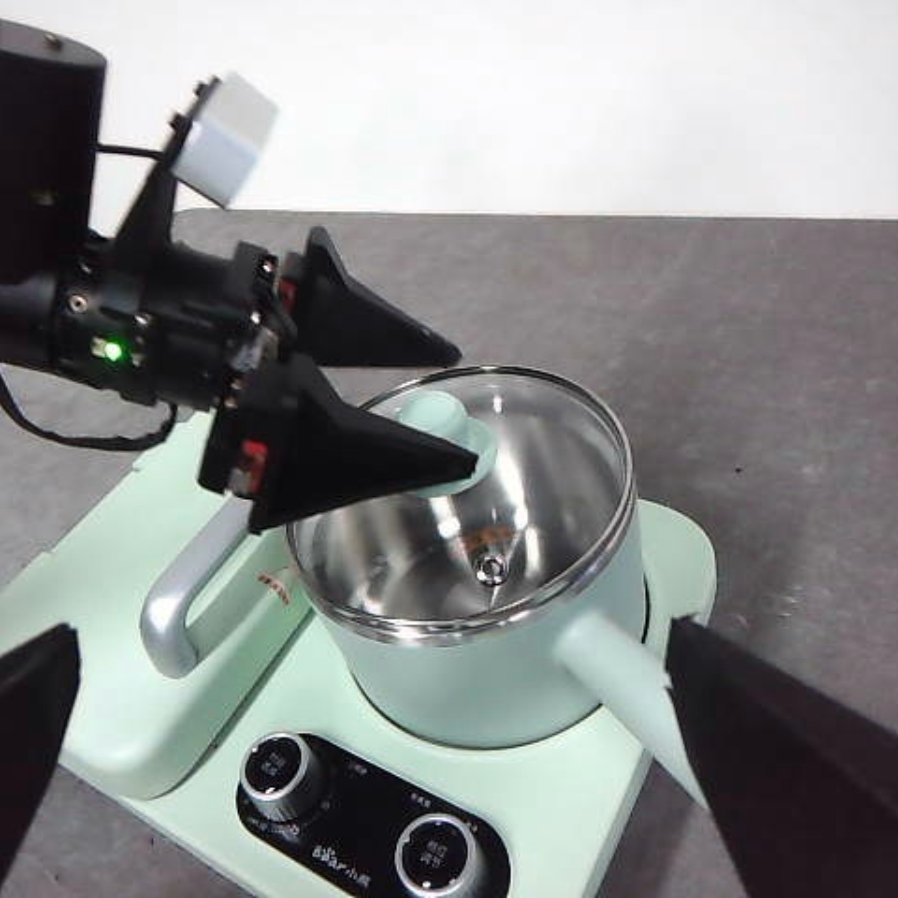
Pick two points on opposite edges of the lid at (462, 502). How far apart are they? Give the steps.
Real span ≈ 15.2 cm
Edge pixels: (292, 556), (630, 450)
Span in the image = sqrt((630 - 292)^2 + (556 - 450)^2) = 354 px
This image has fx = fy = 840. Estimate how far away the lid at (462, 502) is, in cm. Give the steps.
Distance = focal length * real span / span in the image = 840 * 15.2 / 354 = 36.1 cm
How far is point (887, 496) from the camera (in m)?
0.474
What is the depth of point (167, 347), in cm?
29.5
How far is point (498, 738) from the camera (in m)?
0.368
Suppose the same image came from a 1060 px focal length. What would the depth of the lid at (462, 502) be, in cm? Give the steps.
Distance = focal length * real span / span in the image = 1060 * 15.2 / 354 = 45.5 cm
